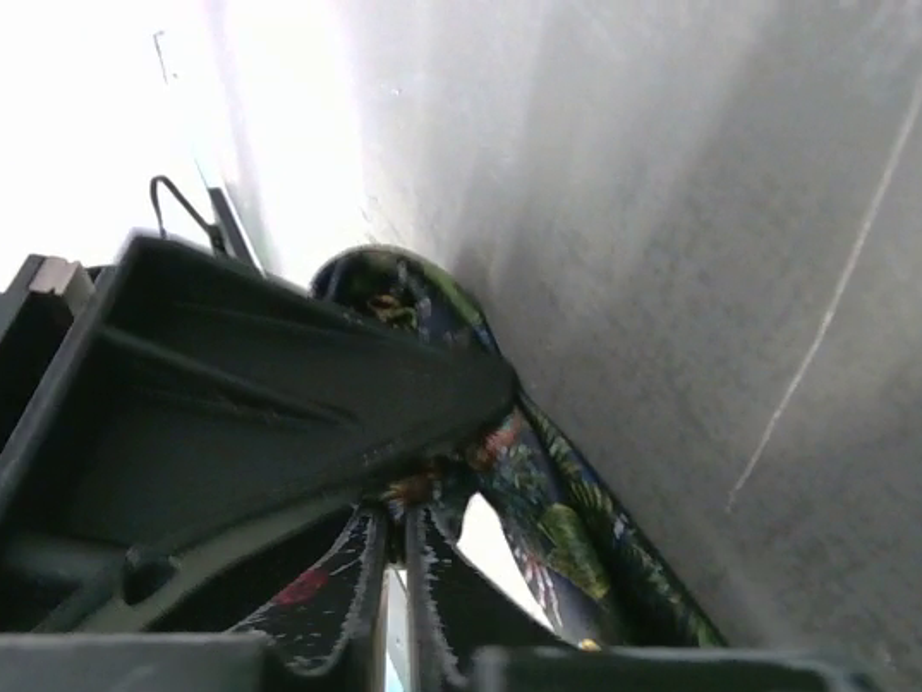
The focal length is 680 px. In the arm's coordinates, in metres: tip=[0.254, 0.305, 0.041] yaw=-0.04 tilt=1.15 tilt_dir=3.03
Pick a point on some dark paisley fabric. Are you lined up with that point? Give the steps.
Dark paisley fabric: at (606, 591)
Spot straight below the gripper: (400, 509)
Offset right in the picture ≈ 0.040 m
Offset up in the picture ≈ 0.015 m, after correcting for the viewing angle (in raw pixels, the point is below the landing spot)
Picture right, in the arm's axes = (cos(yaw), sin(yaw)) = (cos(-0.04), sin(-0.04)) = (0.999, -0.040)
Picture up, in the arm's axes = (-sin(yaw), cos(yaw)) = (0.040, 0.999)
Move = offset right · picture right + offset up · picture up = 0.040 · (0.999, -0.040) + 0.015 · (0.040, 0.999) = (0.041, 0.013) m
New position = tip + move = (0.254, 0.305) + (0.041, 0.013) = (0.295, 0.318) m
Distance to move = √(0.041² + 0.013²) = 0.043 m
Lined up (within 0.02 m)? 0.043 ≥ 0.02, so no
